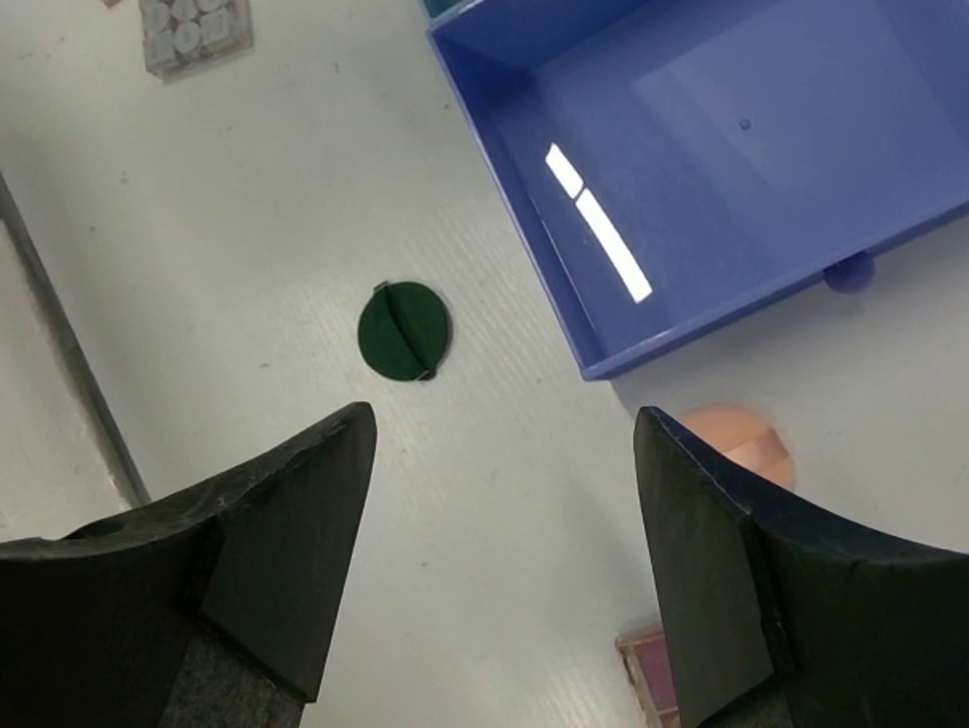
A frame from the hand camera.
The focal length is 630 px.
The dark green round compact at pixel [403, 324]: still ahead of the fingertips after they advance 300 mm in the direction they face?
No

How far is the dark green round compact at pixel [403, 324] laterally from where the fingertips are? Use a full sentence.
The side-to-side move that centers the gripper on the dark green round compact at pixel [403, 324] is 60 mm left.

